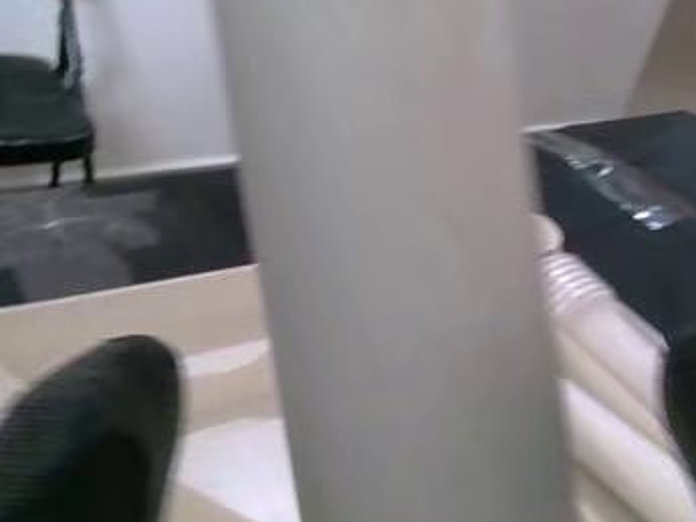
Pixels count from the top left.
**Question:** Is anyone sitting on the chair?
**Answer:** No, nobody can be seen sitting on the chair.

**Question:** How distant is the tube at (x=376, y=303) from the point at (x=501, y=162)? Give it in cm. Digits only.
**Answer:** 2

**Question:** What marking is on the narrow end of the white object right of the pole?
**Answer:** It has a series of raised rings or ridges.

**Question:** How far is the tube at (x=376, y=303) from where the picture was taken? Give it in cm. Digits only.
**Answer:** 9

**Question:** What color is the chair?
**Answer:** The chair is black.

